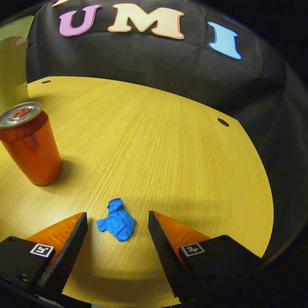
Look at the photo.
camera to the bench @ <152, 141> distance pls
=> 27.0 centimeters
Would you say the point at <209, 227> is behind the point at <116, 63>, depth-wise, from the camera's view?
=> no
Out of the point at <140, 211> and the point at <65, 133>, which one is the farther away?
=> the point at <65, 133>
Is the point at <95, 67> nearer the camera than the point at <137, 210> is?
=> no
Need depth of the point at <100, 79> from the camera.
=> 55.6 centimeters
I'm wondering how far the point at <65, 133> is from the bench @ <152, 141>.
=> 16.9 centimeters
